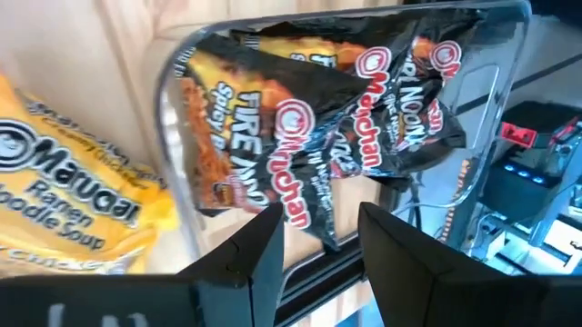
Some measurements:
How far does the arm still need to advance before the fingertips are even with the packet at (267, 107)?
Approx. 2.4 in
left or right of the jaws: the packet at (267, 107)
Left
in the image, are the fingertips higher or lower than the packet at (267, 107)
Lower
